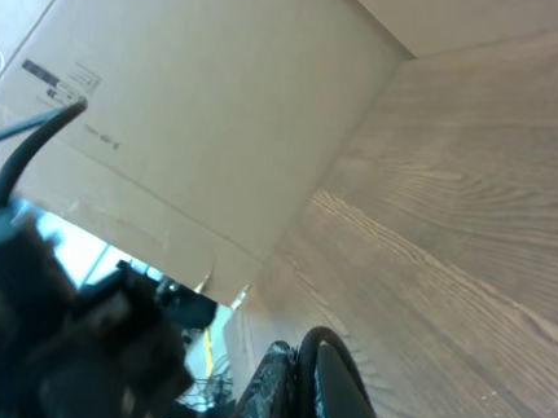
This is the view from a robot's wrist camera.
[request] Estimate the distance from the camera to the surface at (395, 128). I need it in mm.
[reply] 852
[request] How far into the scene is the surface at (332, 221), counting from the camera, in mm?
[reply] 866
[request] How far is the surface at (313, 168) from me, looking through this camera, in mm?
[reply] 1044
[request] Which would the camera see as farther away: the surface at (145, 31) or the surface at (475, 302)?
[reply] surface at (145, 31)
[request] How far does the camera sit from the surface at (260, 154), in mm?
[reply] 1017
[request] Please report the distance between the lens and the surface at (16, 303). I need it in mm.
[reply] 135
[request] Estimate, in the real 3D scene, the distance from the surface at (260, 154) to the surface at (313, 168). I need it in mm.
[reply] 136
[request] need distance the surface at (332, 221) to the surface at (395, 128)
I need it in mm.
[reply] 233
